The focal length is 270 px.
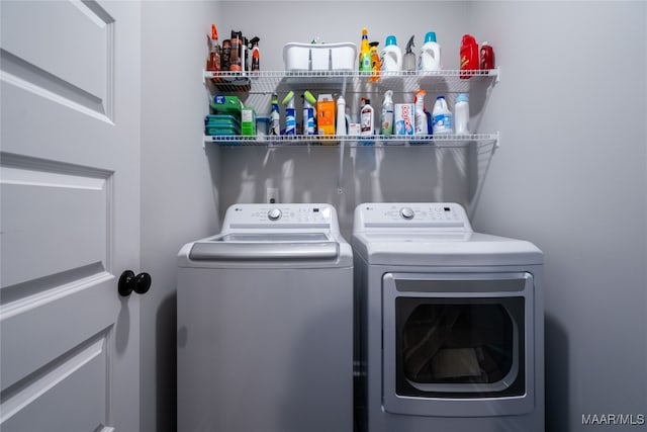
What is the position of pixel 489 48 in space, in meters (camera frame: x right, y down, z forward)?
(0.96, -0.97, 1.53)

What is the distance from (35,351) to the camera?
526mm

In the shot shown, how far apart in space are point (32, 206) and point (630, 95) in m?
1.62

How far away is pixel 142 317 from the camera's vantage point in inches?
37.4

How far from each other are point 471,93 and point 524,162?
0.73m

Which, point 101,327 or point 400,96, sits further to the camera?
point 400,96

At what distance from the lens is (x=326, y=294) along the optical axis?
0.99m

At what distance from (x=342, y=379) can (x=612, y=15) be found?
1571 mm

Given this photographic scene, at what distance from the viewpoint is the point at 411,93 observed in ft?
5.84

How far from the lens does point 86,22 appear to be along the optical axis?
0.65 metres

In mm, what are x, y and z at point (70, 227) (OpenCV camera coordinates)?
(-585, 26, 613)

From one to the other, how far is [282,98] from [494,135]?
51.9 inches

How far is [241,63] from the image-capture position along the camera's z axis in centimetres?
154

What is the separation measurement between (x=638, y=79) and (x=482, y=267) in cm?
74

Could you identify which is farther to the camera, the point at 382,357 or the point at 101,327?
the point at 382,357

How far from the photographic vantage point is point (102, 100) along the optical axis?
711 mm

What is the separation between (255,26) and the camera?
179 centimetres

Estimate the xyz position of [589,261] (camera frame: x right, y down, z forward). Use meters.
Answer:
(0.97, 0.17, 0.97)

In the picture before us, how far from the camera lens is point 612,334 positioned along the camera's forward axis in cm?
91

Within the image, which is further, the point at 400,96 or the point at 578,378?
the point at 400,96

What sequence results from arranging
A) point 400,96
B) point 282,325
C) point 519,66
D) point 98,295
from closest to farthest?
point 98,295 → point 282,325 → point 519,66 → point 400,96

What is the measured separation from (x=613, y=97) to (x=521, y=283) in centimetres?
69

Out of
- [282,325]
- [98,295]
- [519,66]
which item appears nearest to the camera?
[98,295]
